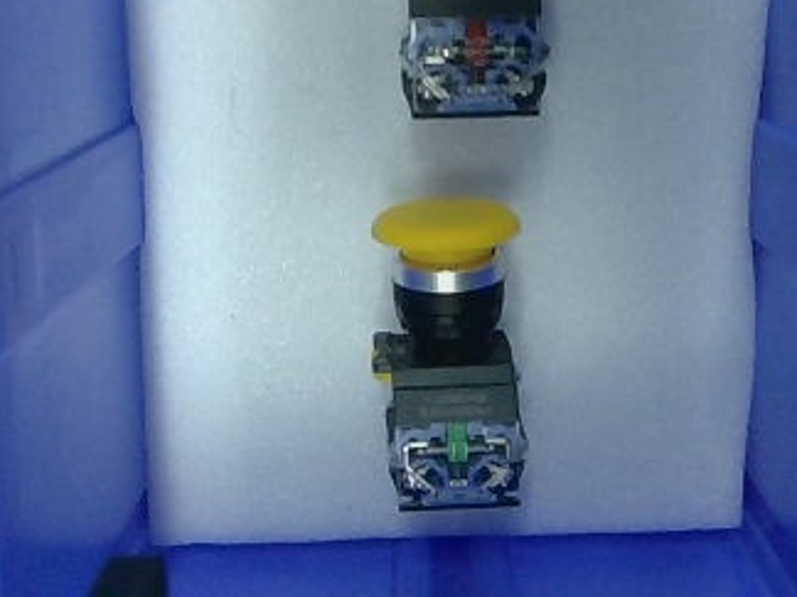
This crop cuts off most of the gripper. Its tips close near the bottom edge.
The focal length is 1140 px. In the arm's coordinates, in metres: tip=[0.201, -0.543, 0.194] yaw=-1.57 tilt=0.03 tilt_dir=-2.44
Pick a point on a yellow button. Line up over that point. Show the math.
Yellow button: pixel (439, 232)
Spot straight below the gripper: (480, 326)
Offset right in the image ≈ -0.010 m
Offset up in the image ≈ 0.025 m
Image right, in the arm's axes = (cos(yaw), sin(yaw)) = (cos(-1.57), sin(-1.57)) = (0.001, -1.000)
Image up, in the arm's axes = (-sin(yaw), cos(yaw)) = (1.000, 0.001)
Move = offset right · image right + offset up · image up = -0.010 · (0.001, -1.000) + 0.025 · (1.000, 0.001) = (0.025, 0.010) m
Goal = tip + move = (0.201, -0.543) + (0.025, 0.010) = (0.226, -0.533) m
Length of the move = √(0.025² + 0.010²) = 0.027 m
Already lined up (within 0.02 m)? 0.027 ≥ 0.02, so no
